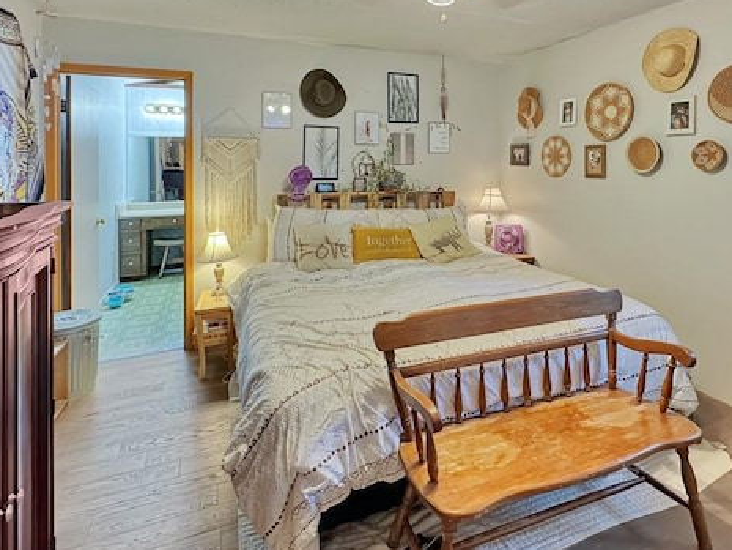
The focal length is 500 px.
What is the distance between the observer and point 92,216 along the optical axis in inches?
182

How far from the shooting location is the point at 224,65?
3.74m

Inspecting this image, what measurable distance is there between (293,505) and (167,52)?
128 inches

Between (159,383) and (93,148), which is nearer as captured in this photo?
(159,383)

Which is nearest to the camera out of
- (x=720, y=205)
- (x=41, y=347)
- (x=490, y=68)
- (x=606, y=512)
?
(x=41, y=347)

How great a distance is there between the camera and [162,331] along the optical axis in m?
4.47

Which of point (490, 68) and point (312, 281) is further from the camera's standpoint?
point (490, 68)

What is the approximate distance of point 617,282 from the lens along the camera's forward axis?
3.47 meters

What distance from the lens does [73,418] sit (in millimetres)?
2959

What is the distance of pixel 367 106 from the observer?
4.11 metres

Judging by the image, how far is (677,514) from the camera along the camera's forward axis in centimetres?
194

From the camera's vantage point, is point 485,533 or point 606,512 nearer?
point 485,533

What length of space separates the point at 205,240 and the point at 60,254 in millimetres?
1035

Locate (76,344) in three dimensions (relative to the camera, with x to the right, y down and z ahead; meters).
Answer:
(-1.70, 0.40, 3.15)

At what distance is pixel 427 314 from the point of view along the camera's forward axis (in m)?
1.73

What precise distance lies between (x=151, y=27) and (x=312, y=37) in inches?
43.7

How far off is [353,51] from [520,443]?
339cm

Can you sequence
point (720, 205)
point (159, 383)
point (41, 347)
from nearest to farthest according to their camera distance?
point (41, 347), point (720, 205), point (159, 383)

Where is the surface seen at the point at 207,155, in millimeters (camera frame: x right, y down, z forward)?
(-1167, -899, 3771)

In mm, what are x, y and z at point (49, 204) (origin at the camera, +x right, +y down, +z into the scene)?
(-914, -212, 1530)

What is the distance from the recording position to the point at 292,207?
386cm

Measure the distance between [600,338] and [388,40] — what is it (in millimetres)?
2806

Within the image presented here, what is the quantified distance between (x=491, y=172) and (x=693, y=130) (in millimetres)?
2015
